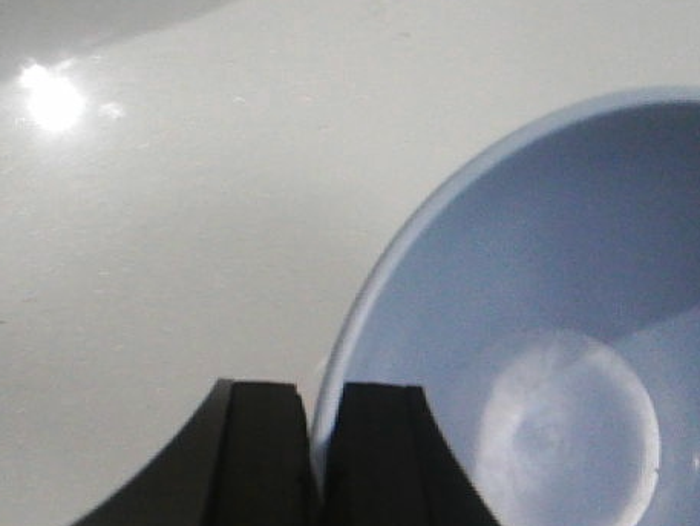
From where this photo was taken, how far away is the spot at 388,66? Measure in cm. 32.0 cm
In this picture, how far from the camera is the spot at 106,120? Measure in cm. 30.4 cm
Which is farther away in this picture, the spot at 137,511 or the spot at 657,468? the spot at 657,468
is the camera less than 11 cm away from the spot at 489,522 yes
